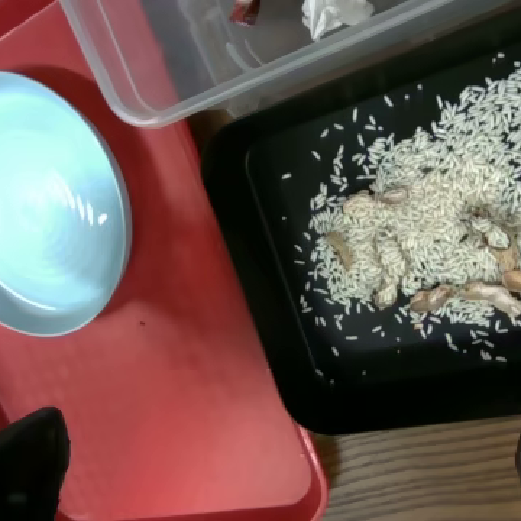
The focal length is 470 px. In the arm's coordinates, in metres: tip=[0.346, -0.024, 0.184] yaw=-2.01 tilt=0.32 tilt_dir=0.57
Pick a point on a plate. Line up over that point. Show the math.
Plate: at (22, 197)
Going straight down, the gripper lands at: (383, 238)
Error right in the image: about -0.261 m
Error up in the image: about 0.014 m
Image right, in the arm's axes = (cos(yaw), sin(yaw)) = (cos(-2.01), sin(-2.01)) = (-0.425, -0.905)
Image up, in the arm's axes = (-sin(yaw), cos(yaw)) = (0.905, -0.425)
Move = error right * image right + error up * image up = -0.261 * (-0.425, -0.905) + 0.014 * (0.905, -0.425) = (0.124, 0.230) m
Target = tip + move = (0.346, -0.024) + (0.124, 0.230) = (0.470, 0.206) m
Length of the move = sqrt(0.124^2 + 0.230^2) = 0.261 m
Already lined up (within 0.02 m)? 0.261 >= 0.02, so no
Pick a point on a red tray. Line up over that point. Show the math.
Red tray: at (191, 449)
Going straight down, the gripper lands at: (383, 238)
Error right in the image: about -0.138 m
Error up in the image: about -0.176 m
Image right, in the arm's axes = (cos(yaw), sin(yaw)) = (cos(-2.01), sin(-2.01)) = (-0.425, -0.905)
Image up, in the arm's axes = (-sin(yaw), cos(yaw)) = (0.905, -0.425)
Move = error right * image right + error up * image up = -0.138 * (-0.425, -0.905) + (-0.176) * (0.905, -0.425) = (-0.101, 0.200) m
Target = tip + move = (0.346, -0.024) + (-0.101, 0.200) = (0.245, 0.176) m
Length of the move = sqrt((-0.101)^2 + 0.200^2) = 0.224 m
Already lined up (within 0.02 m)? 0.224 >= 0.02, so no
